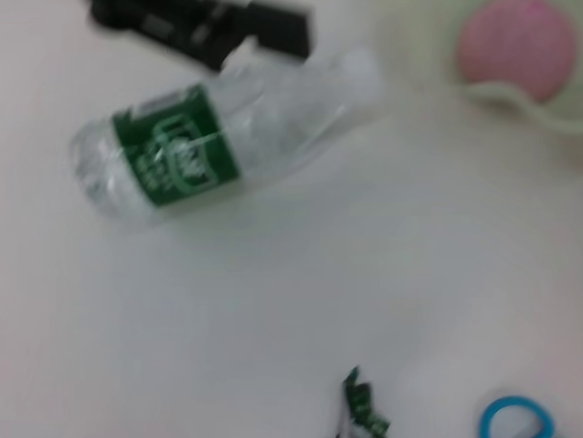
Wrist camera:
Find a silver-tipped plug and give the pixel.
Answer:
not in frame
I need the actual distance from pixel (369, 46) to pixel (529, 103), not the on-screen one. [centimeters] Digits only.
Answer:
11.2
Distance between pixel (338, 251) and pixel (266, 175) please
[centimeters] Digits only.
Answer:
6.7
